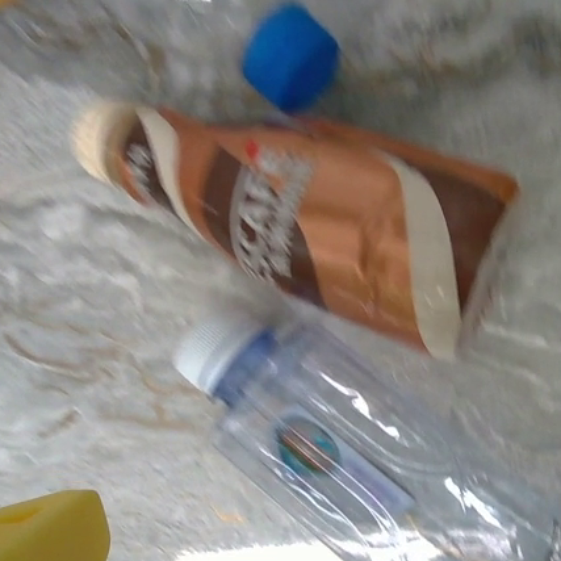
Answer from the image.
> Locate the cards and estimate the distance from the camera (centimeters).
I can't spot any cards.
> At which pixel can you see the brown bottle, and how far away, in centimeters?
(336, 242), 13.9 cm
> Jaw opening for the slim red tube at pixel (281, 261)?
I don't see a slim red tube.
